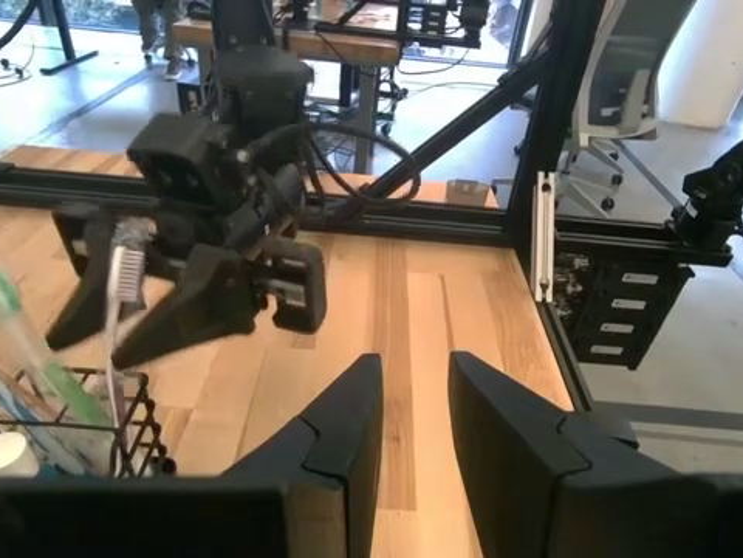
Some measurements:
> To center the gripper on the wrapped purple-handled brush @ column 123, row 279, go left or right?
I'd say left.
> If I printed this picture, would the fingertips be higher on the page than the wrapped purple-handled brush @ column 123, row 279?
No.
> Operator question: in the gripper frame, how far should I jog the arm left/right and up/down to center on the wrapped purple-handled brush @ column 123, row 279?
The gripper should go 152 mm to the left and 38 mm down.
